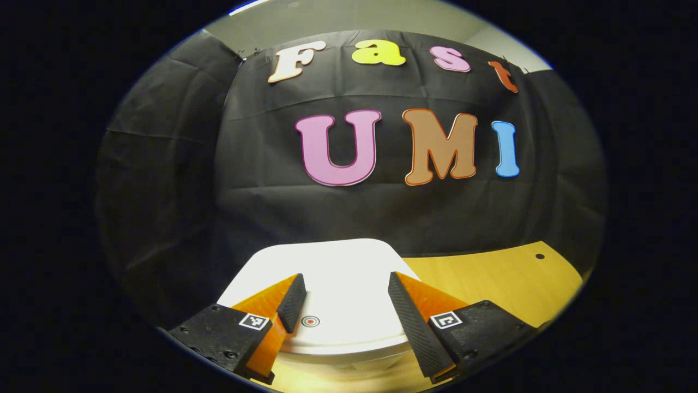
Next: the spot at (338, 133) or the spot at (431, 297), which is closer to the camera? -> The spot at (431, 297) sits closer.
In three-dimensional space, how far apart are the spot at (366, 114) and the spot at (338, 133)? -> Around 12.8 cm.
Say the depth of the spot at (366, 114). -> 55.3 cm.
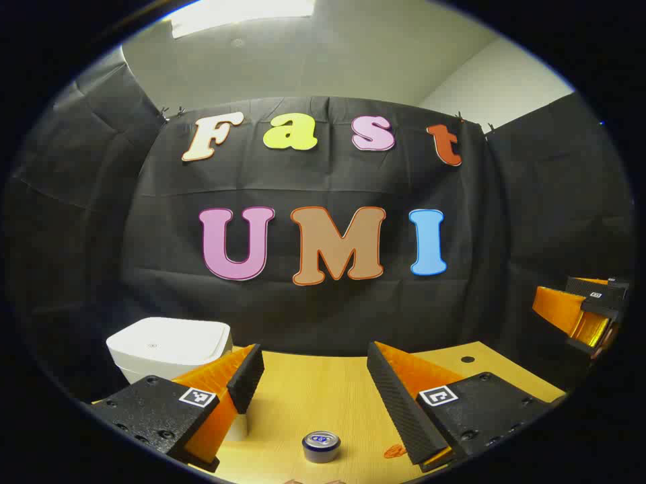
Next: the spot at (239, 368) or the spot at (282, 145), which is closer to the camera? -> The spot at (239, 368) sits closer.
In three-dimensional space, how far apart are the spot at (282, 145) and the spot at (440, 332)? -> Around 107.8 cm.
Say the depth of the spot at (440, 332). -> 70.6 cm.
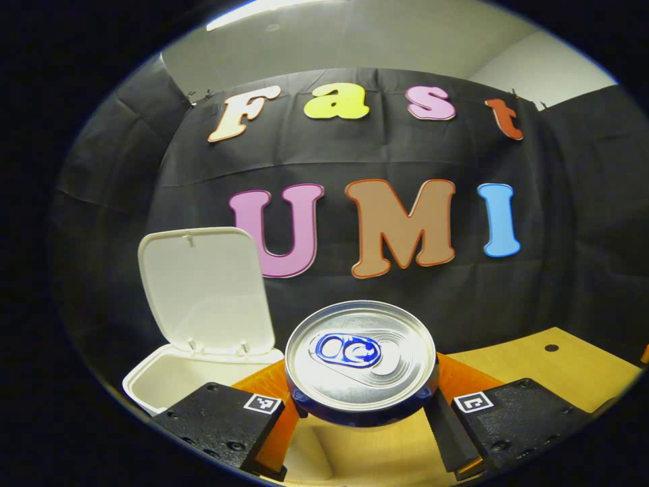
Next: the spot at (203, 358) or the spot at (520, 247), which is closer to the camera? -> The spot at (203, 358) sits closer.
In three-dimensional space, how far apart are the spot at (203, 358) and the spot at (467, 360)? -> Around 64.7 cm.
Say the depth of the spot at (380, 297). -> 59.2 cm.
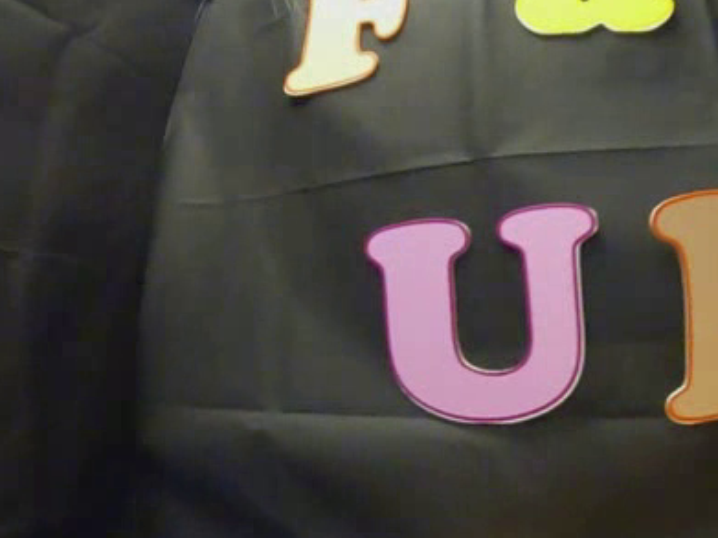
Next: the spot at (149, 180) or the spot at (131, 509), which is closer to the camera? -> The spot at (131, 509) sits closer.
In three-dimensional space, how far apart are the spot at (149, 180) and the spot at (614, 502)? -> Around 90.9 cm.
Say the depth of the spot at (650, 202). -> 63.3 cm.
